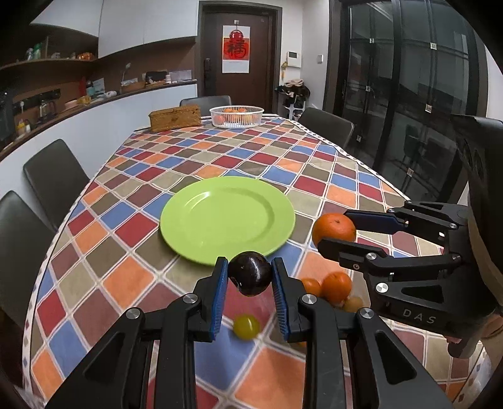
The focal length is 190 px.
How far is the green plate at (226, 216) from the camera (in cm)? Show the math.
Physical size ≈ 21.5 cm
Edge pixels: (160, 231), (292, 207)
Size in the image = sqrt((292 - 160)^2 + (231 - 207)^2) = 134 px
Distance from the camera = focal length * physical size / size in the image = 190 * 21.5 / 134 = 30.5 cm
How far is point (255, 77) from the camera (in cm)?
196.9
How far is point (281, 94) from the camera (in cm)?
199.3
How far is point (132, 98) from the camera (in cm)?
136.0
